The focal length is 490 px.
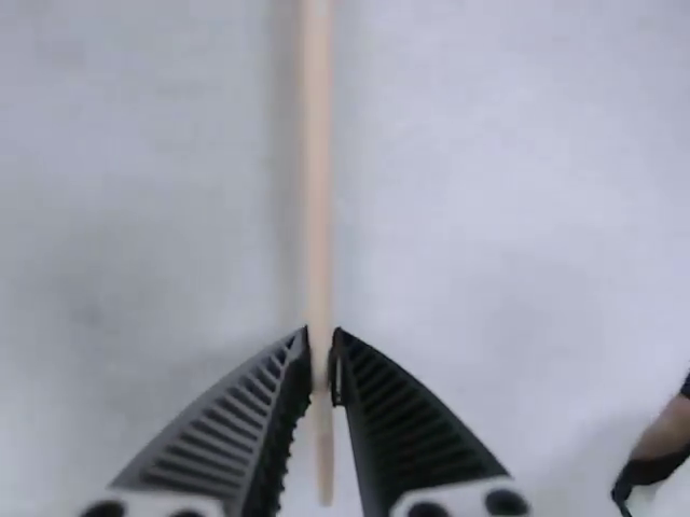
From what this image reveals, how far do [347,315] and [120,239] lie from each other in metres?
0.064

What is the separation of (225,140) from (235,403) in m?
0.061

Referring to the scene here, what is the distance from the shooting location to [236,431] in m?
0.093

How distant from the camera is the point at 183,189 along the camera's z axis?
4.76 inches

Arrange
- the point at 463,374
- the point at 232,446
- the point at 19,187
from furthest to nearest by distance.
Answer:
the point at 463,374 → the point at 19,187 → the point at 232,446

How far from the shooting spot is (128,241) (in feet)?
0.411

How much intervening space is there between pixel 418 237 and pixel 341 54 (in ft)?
0.164

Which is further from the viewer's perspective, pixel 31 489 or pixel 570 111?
pixel 31 489

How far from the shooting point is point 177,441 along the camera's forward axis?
90 millimetres

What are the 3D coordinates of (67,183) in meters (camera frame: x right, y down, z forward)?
(-0.067, -0.019, 0.118)

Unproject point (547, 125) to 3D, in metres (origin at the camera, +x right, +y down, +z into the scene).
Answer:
(0.050, -0.034, 0.122)

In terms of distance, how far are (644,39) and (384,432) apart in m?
0.108

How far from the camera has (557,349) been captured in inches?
6.04

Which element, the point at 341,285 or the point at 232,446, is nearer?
the point at 232,446

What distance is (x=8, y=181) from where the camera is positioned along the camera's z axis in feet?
0.383

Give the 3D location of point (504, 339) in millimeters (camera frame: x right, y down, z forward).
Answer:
(48, 24, 149)

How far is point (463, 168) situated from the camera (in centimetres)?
12.5

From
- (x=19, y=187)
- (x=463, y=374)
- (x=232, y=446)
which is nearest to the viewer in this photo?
(x=232, y=446)

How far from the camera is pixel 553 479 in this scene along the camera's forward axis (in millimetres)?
181

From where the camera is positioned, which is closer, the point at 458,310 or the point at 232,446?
the point at 232,446

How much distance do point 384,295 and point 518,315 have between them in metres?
0.042

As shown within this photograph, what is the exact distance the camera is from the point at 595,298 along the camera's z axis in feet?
0.484

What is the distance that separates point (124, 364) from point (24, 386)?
3.0 cm
